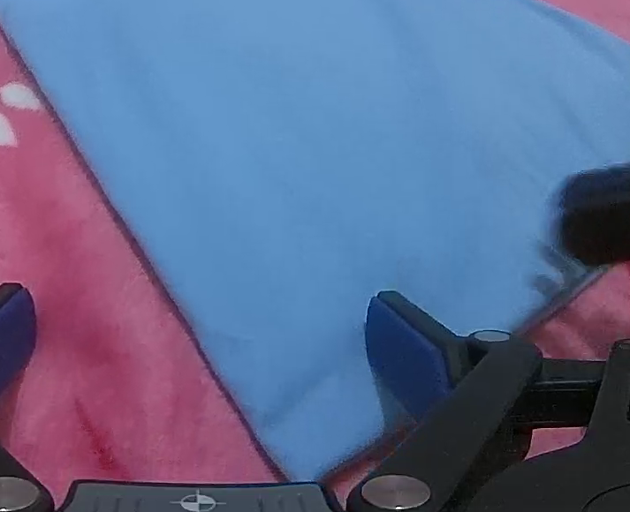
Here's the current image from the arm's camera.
est. distance the surface at 78,90 to the surface at 337,221: 9 centimeters
the surface at 337,221 camera distance: 17 centimeters
depth offset the surface at 515,11 relative to the surface at 213,364: 12 centimeters
extra depth of the surface at 78,90 over the surface at 488,341: 8 centimeters
